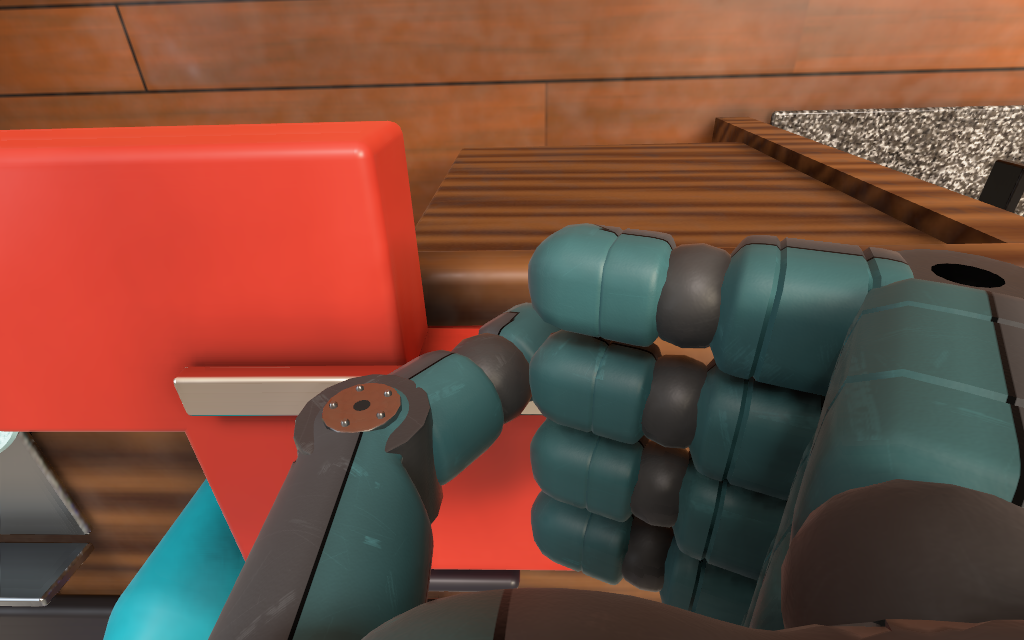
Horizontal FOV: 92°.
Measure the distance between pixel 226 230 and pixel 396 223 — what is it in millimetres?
66

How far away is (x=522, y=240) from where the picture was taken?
1.488 ft

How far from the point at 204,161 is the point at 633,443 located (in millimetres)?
179

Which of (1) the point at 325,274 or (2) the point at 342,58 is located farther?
(2) the point at 342,58

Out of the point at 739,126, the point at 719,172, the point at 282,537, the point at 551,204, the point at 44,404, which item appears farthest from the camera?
the point at 739,126

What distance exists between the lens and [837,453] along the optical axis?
5.5 cm

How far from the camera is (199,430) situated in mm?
249

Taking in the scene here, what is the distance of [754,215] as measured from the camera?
19.59 inches

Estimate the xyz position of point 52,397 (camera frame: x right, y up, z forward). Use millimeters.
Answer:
(-223, -38, 241)

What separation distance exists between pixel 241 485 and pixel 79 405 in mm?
85

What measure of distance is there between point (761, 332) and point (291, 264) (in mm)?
177

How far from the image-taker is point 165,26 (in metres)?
0.889

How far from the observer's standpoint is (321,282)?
0.206 meters

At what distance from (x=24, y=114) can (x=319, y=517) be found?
1344 mm

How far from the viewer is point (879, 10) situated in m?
0.847

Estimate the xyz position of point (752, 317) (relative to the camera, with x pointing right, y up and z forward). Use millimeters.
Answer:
(44, 0, 91)

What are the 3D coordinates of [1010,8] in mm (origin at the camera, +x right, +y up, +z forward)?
(843, 527, 840)

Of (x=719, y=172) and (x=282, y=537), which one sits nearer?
(x=282, y=537)

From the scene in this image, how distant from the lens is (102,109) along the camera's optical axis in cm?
96.2

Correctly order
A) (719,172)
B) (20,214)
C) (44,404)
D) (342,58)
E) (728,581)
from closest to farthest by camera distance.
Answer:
(728,581), (20,214), (44,404), (719,172), (342,58)

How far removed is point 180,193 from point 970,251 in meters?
0.423

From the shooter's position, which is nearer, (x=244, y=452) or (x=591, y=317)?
(x=591, y=317)

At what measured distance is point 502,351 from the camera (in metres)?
0.144
